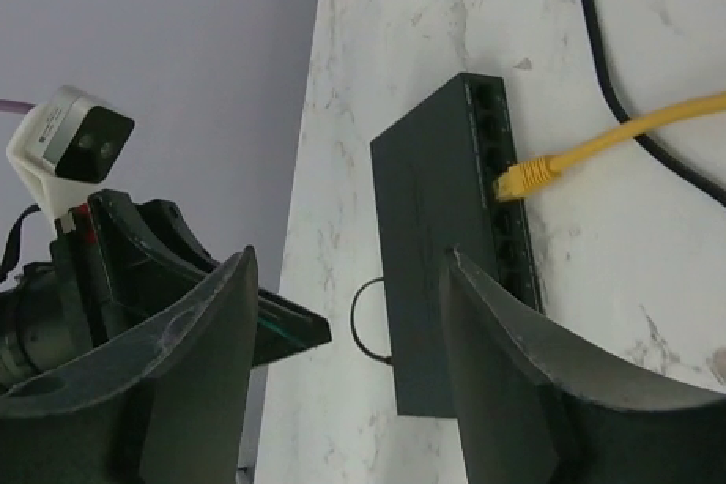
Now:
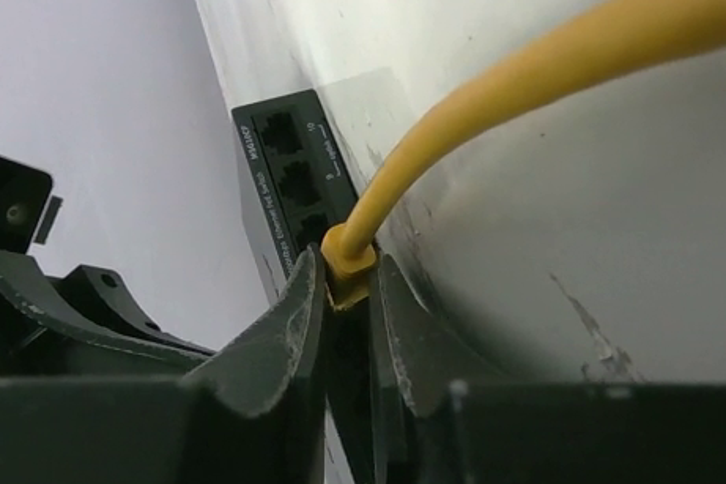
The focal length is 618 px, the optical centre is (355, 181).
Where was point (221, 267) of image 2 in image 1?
[238, 189]
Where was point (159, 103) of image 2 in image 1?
[247, 46]
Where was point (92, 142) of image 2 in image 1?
[183, 56]
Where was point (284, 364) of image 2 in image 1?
on the gripper
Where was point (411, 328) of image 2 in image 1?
on the gripper
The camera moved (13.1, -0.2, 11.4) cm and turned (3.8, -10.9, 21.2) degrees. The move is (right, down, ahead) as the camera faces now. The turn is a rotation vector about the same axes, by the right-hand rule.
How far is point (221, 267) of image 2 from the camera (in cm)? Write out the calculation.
In image 1: (238, 189)
Lens distortion: small
With the camera's turn undone = (238, 189) rotated by (-3.8, 10.9, -21.2) degrees = (372, 249)
Disparity in x = 372 − 221 = 151 px
Pixels from centre = 372 − 355 = 17 px
Depth = (focal length × move right − pixels from centre × move ahead) / disparity = (618 × 13.1 − 17 × 11.4) / 151 = (8095.8 − 193.8) / 151 = 7902 / 151 = 52.3 cm
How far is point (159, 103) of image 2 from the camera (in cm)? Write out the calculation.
In image 1: (247, 46)
Lens distortion: small
With the camera's turn undone = (247, 46) rotated by (-3.8, 10.9, -21.2) degrees = (331, 115)
Disparity in x = 331 − 159 = 172 px
Pixels from centre = 331 − 355 = -24 px
Depth = (focal length × move right − pixels from centre × move ahead) / disparity = (618 × 13.1 − (-24) × 11.4) / 172 = (8095.8 − (-273.6)) / 172 = 8369.4 / 172 = 48.7 cm
